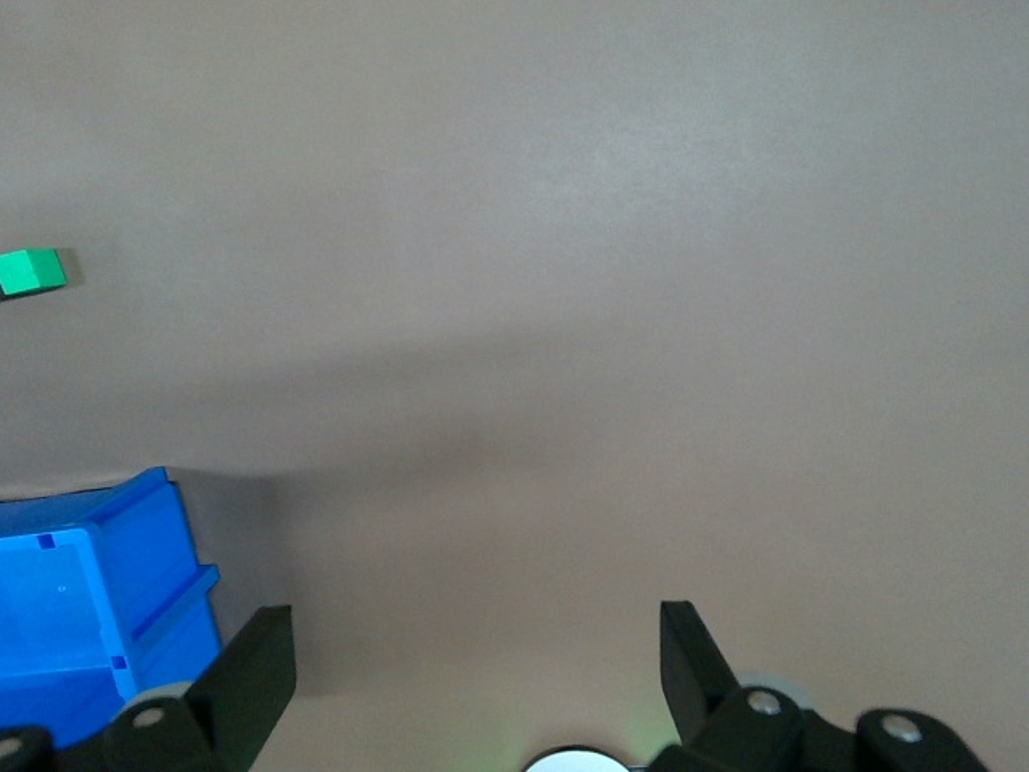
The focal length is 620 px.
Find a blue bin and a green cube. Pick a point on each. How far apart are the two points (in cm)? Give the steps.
Blue bin: at (105, 610), depth ~ 50.8 cm
Green cube: at (29, 272), depth ~ 56.5 cm
Gap across the image ~ 30.9 cm
Depth gap = 56.5 - 50.8 = 5.7 cm
Total distance = sqrt(gap across the image**2 + depth gap**2) = sqrt(30.9**2 + 5.7**2) = 31.4 cm
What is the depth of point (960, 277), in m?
0.552
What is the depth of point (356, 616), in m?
0.671
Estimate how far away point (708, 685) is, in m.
0.114
